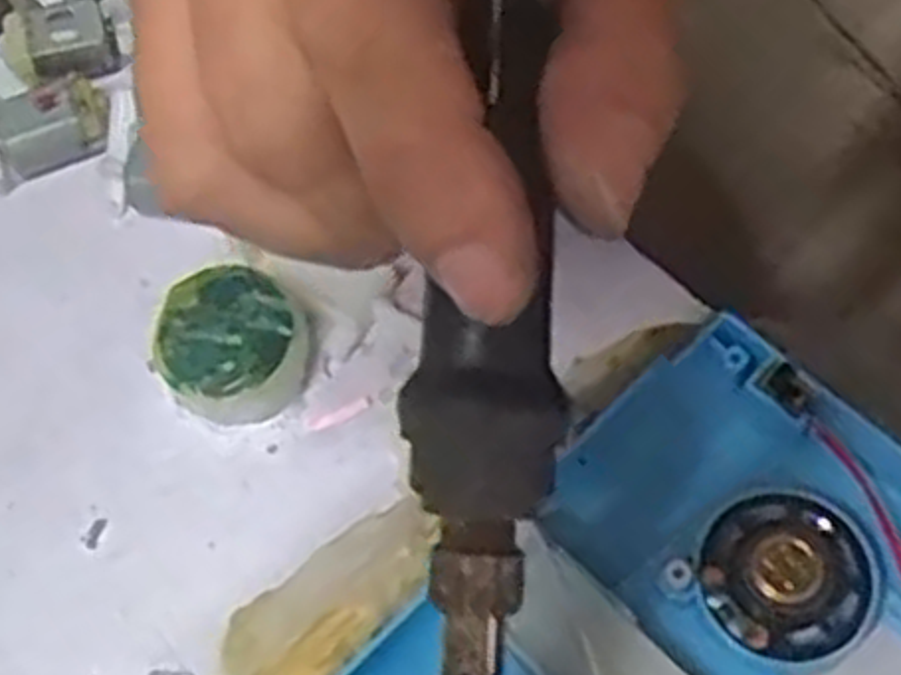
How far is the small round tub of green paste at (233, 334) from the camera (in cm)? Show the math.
Opposite edges: (150, 348), (315, 348)
True size ≈ 3.7 cm
Size in the image = 315 − 150 = 165 px
Focal length ≈ 1320 px
Distance from the camera = focal length × true size / size in the image = 1320 × 3.7 / 165 = 29.6 cm
